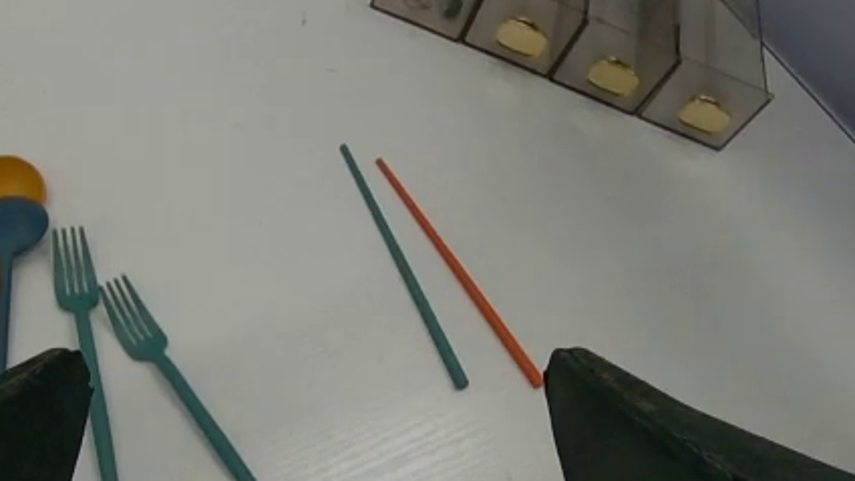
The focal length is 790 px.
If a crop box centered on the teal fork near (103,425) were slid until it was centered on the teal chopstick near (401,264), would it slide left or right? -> Right
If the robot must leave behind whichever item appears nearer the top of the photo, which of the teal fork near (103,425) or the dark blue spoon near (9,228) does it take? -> The teal fork
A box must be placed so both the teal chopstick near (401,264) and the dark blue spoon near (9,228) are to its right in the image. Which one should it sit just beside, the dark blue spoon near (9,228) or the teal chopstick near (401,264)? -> The dark blue spoon
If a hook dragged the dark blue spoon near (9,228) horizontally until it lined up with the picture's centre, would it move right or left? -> Right
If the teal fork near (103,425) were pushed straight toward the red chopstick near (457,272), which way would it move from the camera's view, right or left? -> Right
